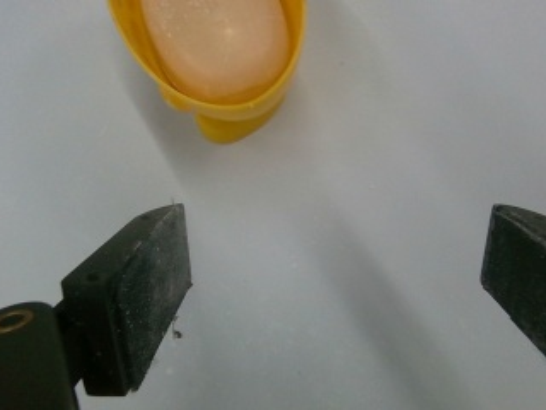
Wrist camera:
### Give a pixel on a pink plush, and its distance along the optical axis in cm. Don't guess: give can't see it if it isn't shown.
can't see it

### the depth at the spot at pixel (x=256, y=207)? (in cm) No need to be exact. Answer in a sentence.
From where the picture was taken, the spot at pixel (x=256, y=207) is about 17 cm away.

### Guess how far the spot at pixel (x=91, y=28) is from the lens. (in cm) No need to be exact. Answer in a sentence.
The camera sees the spot at pixel (x=91, y=28) at a depth of 22 cm.

### dish visible? True or false?
True

